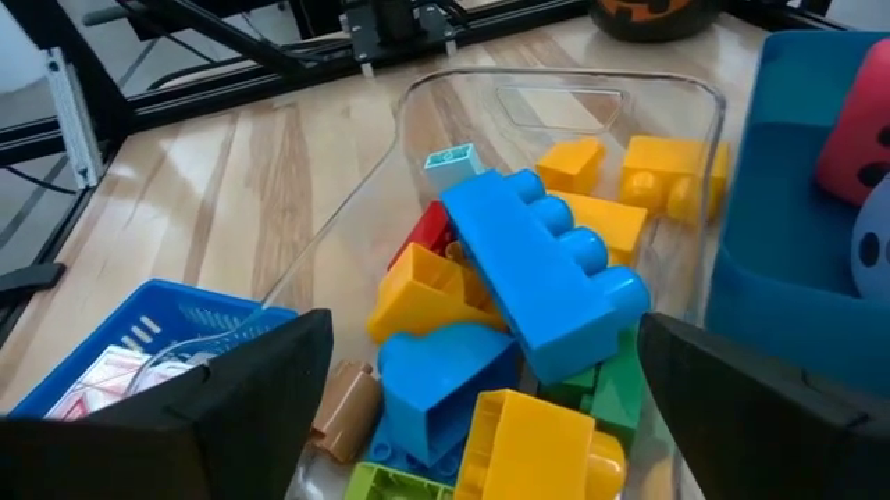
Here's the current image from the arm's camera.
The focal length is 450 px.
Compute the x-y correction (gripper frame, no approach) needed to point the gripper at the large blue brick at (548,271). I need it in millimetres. right by 36 and down by 24
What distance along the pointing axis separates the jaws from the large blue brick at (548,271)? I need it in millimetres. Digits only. 93
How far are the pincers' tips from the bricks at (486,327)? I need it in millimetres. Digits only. 117
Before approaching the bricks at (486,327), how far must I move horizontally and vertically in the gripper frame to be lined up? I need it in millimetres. right by 10 and down by 57
